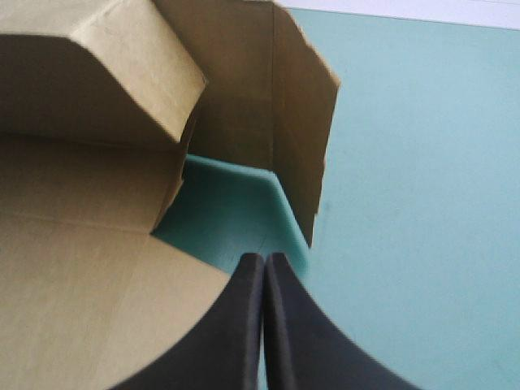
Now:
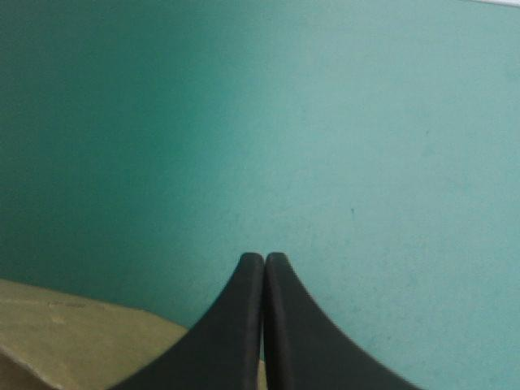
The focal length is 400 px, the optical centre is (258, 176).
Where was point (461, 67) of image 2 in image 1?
[364, 37]
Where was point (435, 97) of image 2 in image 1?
[350, 49]
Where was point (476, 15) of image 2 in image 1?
[371, 18]
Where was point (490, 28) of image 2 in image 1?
[379, 22]
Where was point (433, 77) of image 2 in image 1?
[348, 41]
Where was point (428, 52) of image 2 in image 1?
[345, 31]
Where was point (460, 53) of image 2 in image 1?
[363, 32]
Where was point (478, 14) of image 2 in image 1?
[373, 17]
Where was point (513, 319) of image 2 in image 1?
[401, 139]
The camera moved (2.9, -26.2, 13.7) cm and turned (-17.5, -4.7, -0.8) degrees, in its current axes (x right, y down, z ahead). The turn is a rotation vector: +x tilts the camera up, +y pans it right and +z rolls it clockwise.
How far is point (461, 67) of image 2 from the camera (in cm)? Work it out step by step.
Same point in image 1: (364, 37)
Lens distortion: small
With the camera's turn undone = (364, 37) rotated by (17.5, 4.7, 0.8) degrees = (426, -127)
Parallax in y = -127 - 67 = -194 px
Pixels from centre = -127 - 176 = -303 px
Depth = (focal length * move down - pixels from centre * move ahead) / parallax = (400 * (-26.2) - (-303) * 13.7) / (-194) = (-10480 - (-4151.1)) / (-194) = -6328.9 / (-194) = 32.6 cm
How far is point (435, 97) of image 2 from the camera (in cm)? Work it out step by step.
Same point in image 1: (350, 49)
Lens distortion: small
With the camera's turn undone = (350, 49) rotated by (17.5, 4.7, 0.8) degrees = (407, -109)
Parallax in y = -109 - 97 = -206 px
Pixels from centre = -109 - 176 = -285 px
Depth = (focal length * move down - pixels from centre * move ahead) / parallax = (400 * (-26.2) - (-285) * 13.7) / (-206) = (-10480 - (-3904.5)) / (-206) = -6575.5 / (-206) = 31.9 cm
